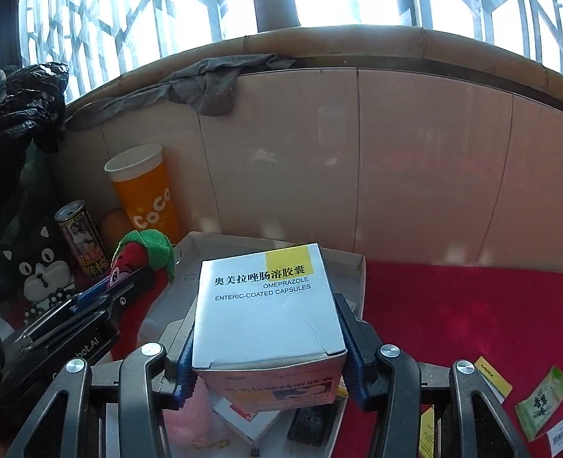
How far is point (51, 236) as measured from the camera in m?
0.314

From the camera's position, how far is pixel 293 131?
11.76 inches

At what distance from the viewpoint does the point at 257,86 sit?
277 mm

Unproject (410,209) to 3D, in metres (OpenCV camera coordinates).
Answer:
(0.164, -0.025, 0.313)

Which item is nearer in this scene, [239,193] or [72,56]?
[239,193]

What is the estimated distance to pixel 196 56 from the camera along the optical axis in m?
0.291

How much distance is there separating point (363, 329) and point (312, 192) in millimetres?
261

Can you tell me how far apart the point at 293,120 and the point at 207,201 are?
173mm

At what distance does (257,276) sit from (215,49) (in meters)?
0.317

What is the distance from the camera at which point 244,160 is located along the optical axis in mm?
333

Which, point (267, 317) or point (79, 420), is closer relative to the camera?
point (79, 420)

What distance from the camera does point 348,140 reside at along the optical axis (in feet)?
0.948

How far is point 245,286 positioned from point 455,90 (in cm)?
29.7

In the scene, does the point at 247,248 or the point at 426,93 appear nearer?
the point at 426,93

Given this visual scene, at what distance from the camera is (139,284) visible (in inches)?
6.47

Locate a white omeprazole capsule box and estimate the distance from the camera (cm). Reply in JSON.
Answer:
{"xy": [267, 304], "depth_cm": 9.1}

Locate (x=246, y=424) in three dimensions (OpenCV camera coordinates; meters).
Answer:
(-0.025, 0.147, 0.162)

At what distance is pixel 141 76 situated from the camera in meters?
0.313
